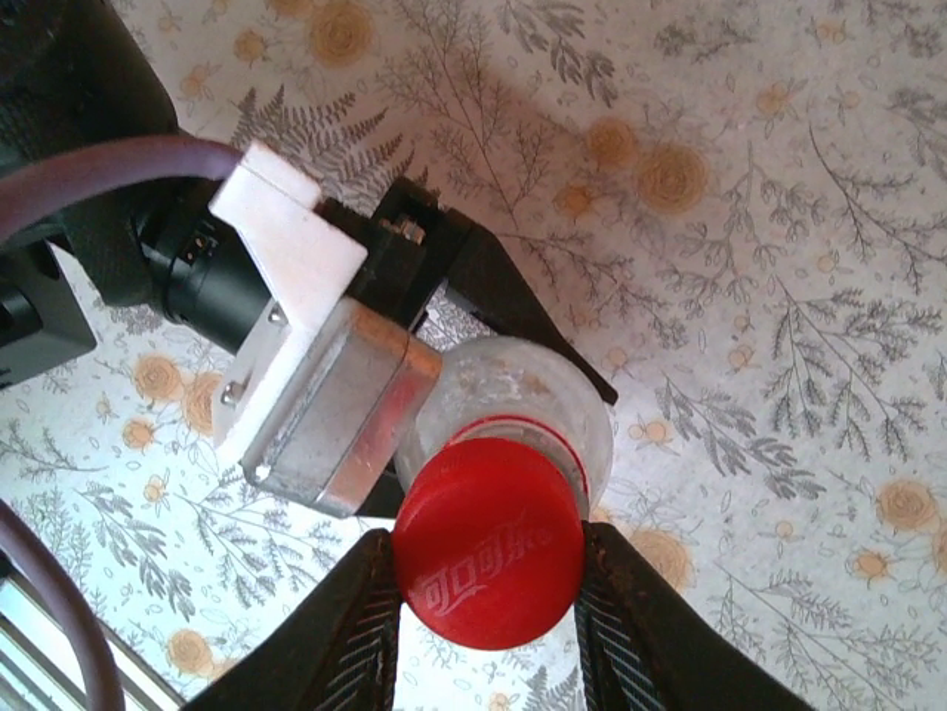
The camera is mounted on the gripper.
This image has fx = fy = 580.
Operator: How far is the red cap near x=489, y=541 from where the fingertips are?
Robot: 1.1 centimeters
